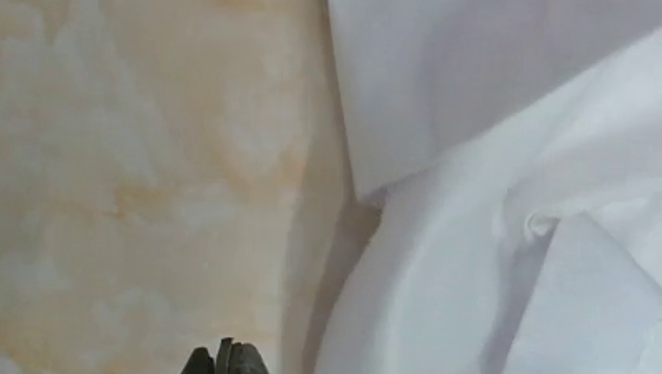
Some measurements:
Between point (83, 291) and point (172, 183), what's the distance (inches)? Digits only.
1.8

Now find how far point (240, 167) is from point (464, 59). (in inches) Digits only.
3.0

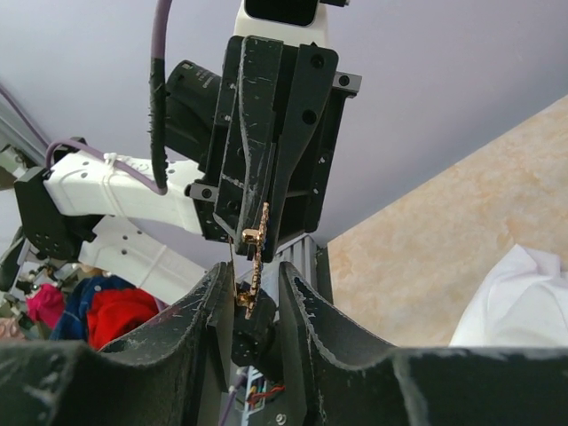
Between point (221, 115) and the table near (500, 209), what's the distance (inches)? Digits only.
17.6

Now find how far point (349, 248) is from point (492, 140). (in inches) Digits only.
12.6

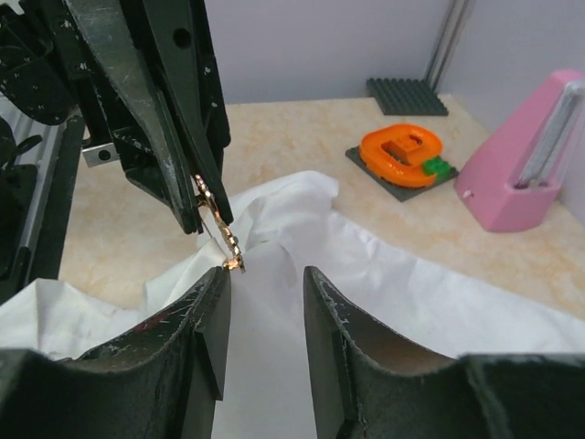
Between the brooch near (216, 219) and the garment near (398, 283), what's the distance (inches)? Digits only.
13.8

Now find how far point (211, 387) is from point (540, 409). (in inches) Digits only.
3.5

